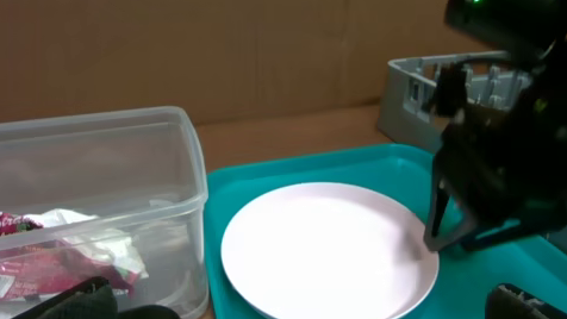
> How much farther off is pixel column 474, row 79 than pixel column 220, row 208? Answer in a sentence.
The depth gap between pixel column 220, row 208 and the farther pixel column 474, row 79 is 208 millimeters.
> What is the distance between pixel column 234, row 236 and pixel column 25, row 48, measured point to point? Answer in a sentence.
The Euclidean distance from pixel column 234, row 236 to pixel column 25, row 48 measures 382 millimeters.
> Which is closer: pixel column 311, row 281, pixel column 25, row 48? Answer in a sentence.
Between pixel column 311, row 281 and pixel column 25, row 48, the one closer to the camera is pixel column 311, row 281.
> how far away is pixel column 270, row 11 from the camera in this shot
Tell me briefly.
The depth of pixel column 270, row 11 is 568 millimeters.
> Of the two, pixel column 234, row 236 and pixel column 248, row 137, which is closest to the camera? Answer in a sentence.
The nearer to the camera, of pixel column 234, row 236 and pixel column 248, row 137, is pixel column 234, row 236.
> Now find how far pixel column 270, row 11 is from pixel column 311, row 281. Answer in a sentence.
The actual distance between pixel column 311, row 281 and pixel column 270, row 11 is close to 405 millimeters.
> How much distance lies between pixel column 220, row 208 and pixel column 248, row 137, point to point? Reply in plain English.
Straight-line distance, pixel column 220, row 208 to pixel column 248, row 137: 179 millimeters.
